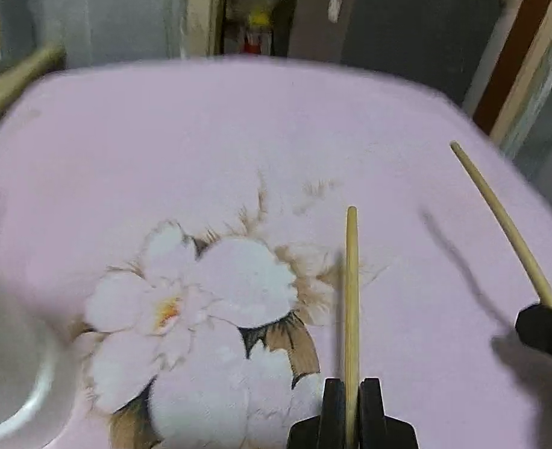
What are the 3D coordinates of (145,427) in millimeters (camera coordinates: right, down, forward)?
(-53, 72, 118)

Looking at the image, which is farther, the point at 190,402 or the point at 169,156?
the point at 169,156

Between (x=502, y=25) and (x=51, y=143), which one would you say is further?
(x=502, y=25)

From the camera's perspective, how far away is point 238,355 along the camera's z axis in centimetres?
14.2

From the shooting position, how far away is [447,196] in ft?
0.765

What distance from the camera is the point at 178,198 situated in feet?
0.679

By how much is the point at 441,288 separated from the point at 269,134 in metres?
0.158

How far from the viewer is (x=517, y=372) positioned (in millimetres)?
140

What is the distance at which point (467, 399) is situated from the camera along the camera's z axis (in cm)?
13.2

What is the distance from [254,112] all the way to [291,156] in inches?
2.52

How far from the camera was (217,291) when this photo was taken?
6.47 inches

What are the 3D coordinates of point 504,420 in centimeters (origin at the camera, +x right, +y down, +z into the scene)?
(9.8, 8.4, 12.2)

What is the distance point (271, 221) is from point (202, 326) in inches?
2.78

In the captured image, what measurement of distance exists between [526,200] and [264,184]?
0.670 feet

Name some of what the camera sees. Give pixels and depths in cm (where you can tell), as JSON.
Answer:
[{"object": "chopstick", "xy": [351, 286]}, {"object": "table", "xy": [199, 142], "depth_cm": 24.7}]

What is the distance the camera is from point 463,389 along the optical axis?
0.135 meters

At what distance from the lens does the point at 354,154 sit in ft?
0.836

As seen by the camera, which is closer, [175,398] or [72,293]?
[175,398]
